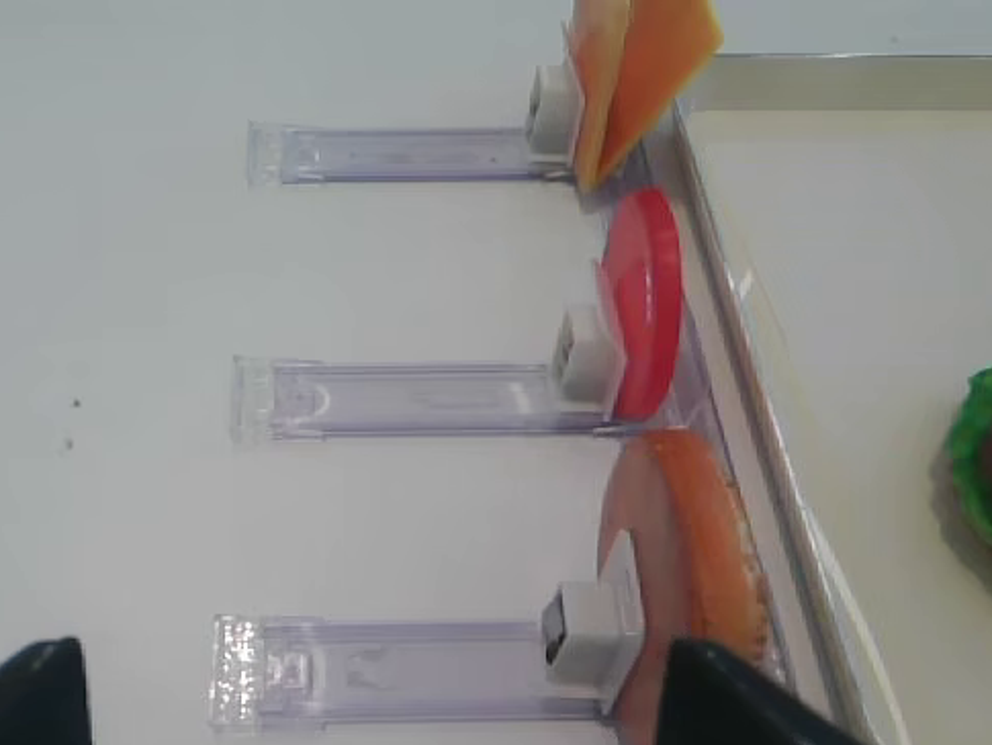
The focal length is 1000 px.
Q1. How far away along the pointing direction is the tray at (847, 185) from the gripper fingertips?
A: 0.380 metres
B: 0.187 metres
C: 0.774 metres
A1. A

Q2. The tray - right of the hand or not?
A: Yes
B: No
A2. A

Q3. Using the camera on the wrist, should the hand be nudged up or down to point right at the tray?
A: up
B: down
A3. A

